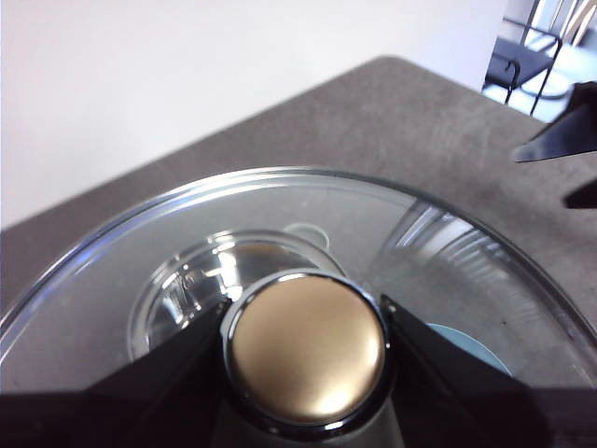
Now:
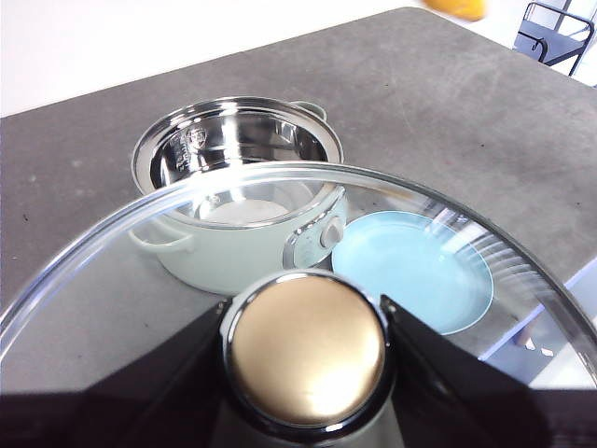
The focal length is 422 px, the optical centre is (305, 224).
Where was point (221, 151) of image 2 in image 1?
[219, 284]
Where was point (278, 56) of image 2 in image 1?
[260, 132]
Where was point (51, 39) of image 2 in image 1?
[19, 158]
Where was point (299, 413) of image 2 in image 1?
moved
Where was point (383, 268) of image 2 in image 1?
hidden
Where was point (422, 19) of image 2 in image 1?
[400, 70]
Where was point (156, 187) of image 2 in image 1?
hidden
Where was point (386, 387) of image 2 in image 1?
on the gripper
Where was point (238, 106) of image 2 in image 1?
[233, 238]
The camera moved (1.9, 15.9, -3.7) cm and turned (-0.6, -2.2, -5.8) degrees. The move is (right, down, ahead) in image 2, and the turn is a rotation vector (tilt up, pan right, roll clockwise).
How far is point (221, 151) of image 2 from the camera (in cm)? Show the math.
In image 1: (219, 284)
Lens distortion: small
Corrected for the turn = (219, 284) rotated by (0.6, 2.2, 5.8) degrees = (230, 271)
Shift in y = 271 - 151 = 120 px
Pixels from centre = 271 - 224 = 47 px
Depth = (focal length · move down - pixels from centre · move ahead) / shift = (422 · 15.9 - 47 · (-3.7)) / 120 = (6709.8 - (-173.9)) / 120 = 6883.7 / 120 = 57.4 cm
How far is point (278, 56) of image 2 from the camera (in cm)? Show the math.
In image 1: (260, 132)
Lens distortion: small
Corrected for the turn = (260, 132) rotated by (0.6, 2.2, 5.8) degrees = (286, 124)
Shift in y = 124 - 56 = 68 px
Pixels from centre = 124 - 224 = -100 px
Depth = (focal length · move down - pixels from centre · move ahead) / shift = (422 · 15.9 - (-100) · (-3.7)) / 68 = (6709.8 - 370) / 68 = 6339.8 / 68 = 93.2 cm
